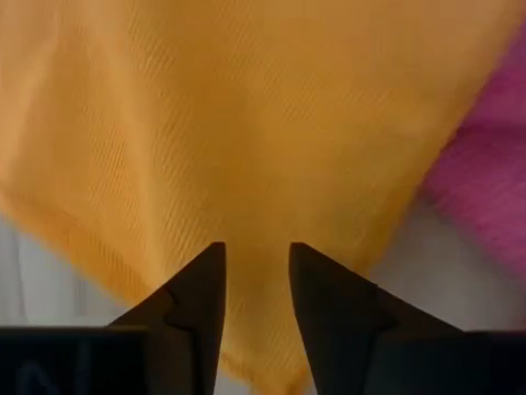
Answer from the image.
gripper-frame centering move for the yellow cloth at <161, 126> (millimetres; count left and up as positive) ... [36, 36]
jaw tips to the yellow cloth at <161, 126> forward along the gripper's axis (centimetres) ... 4
